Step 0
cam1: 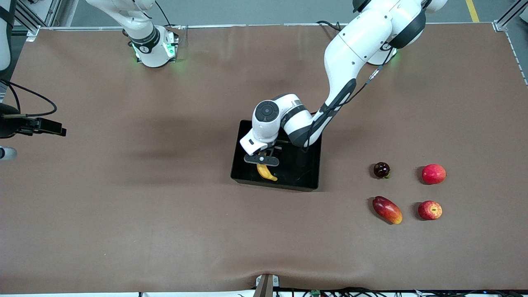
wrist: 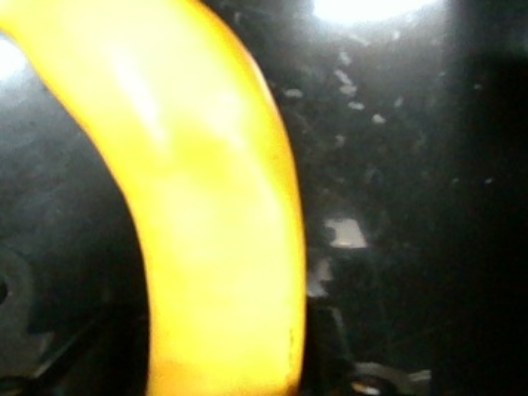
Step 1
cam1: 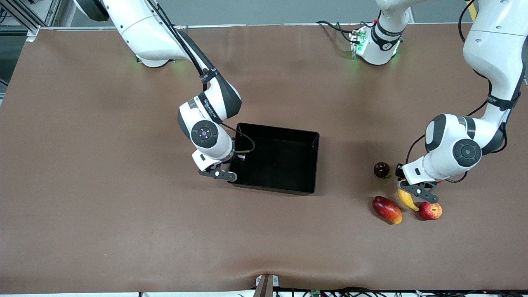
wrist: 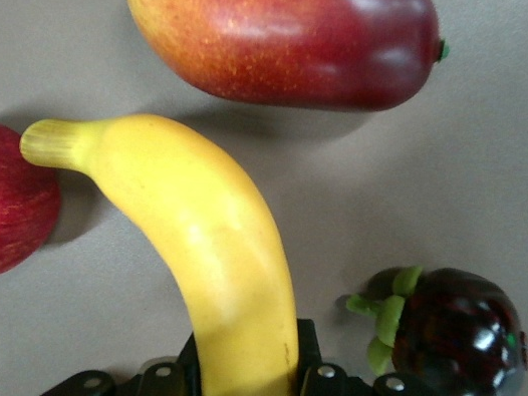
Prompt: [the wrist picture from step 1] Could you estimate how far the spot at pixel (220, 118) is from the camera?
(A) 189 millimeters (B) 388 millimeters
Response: A

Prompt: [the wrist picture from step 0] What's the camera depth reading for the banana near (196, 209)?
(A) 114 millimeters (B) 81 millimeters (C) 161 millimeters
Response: A

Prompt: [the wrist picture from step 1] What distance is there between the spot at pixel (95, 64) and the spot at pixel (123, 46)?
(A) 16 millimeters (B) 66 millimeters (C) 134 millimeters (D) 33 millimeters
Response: A

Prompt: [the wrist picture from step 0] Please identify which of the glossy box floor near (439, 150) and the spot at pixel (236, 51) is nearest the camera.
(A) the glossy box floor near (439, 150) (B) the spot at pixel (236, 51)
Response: B

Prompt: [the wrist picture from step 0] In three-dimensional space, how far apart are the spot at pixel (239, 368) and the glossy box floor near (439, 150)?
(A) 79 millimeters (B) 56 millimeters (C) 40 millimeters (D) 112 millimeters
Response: A

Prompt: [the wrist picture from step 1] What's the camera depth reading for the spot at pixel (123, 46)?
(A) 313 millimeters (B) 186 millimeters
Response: B

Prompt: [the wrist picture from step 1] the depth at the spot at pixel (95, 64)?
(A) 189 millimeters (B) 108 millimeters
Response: A

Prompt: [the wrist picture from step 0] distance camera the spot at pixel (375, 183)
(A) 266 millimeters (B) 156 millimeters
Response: B

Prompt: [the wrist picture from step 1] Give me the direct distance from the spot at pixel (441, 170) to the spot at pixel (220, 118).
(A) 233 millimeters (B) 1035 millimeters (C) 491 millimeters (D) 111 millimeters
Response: D

